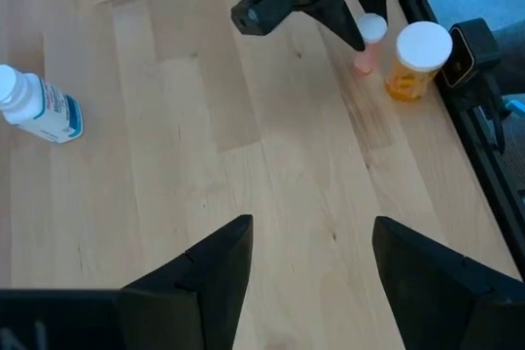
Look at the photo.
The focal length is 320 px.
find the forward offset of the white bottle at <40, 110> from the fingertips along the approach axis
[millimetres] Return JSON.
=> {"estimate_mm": 206}
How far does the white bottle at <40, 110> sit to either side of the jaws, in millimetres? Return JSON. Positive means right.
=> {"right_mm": -247}
